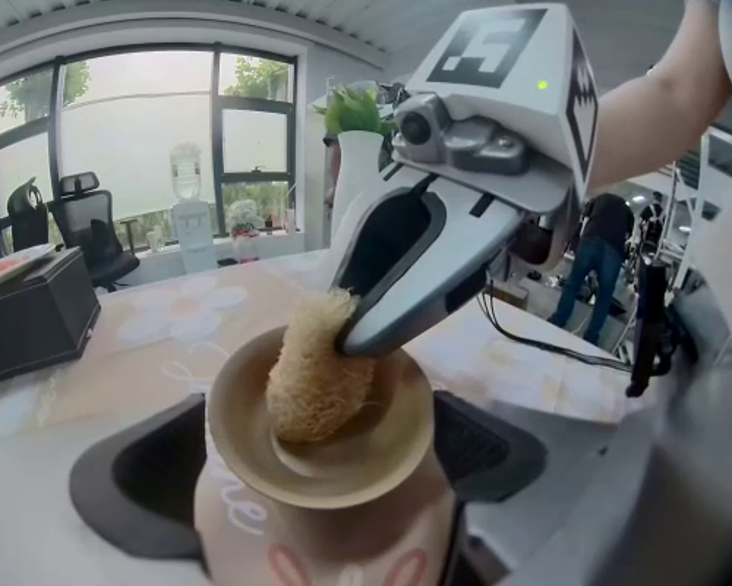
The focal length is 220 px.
What depth would a depth sensor at the camera report for pixel column 208, row 323, in mm? Use a full sentence.

Pixel column 208, row 323 sits 208 mm from the camera.

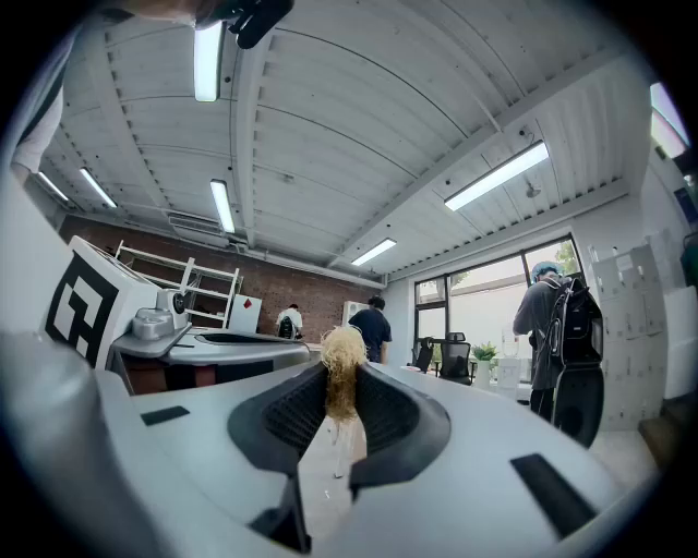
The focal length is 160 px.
What depth would a depth sensor at the camera report for pixel column 461, row 253, in mm? Use a full sentence.

Pixel column 461, row 253 sits 2841 mm from the camera.

